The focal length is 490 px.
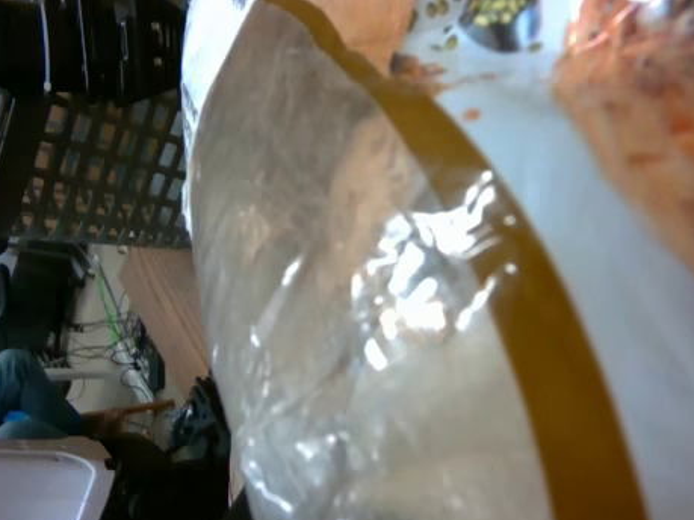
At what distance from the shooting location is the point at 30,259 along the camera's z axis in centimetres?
347.3

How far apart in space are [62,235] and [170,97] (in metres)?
0.182

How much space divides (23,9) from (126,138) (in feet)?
0.663

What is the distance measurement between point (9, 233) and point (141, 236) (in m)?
0.129

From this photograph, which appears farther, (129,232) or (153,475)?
(129,232)

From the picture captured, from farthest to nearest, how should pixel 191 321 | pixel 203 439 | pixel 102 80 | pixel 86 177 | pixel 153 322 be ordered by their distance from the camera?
pixel 153 322 > pixel 191 321 > pixel 203 439 > pixel 86 177 > pixel 102 80

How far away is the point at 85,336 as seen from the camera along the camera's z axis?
322.7cm

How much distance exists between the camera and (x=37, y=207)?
47.9cm

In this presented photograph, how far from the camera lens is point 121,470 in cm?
39.2

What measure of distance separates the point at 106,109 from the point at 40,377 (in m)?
1.886

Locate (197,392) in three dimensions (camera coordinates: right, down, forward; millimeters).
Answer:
(-182, 161, 594)

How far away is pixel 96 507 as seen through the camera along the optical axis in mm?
374

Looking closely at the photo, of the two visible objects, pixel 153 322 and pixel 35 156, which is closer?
pixel 35 156

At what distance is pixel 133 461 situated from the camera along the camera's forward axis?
403 millimetres

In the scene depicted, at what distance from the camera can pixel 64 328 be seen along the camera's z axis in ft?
11.329

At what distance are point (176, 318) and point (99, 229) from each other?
0.224m

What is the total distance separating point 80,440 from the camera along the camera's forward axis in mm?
399

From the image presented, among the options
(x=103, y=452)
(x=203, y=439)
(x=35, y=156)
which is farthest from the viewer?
(x=203, y=439)

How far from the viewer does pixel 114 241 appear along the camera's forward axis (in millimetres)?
545

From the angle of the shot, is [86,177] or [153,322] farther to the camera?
[153,322]

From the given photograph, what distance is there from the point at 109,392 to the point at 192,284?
7.793 feet

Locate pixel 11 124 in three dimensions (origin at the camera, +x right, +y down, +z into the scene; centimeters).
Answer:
(-29.9, -12.0, 42.9)

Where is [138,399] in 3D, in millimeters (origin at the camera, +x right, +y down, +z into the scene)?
(-1032, 692, 2412)
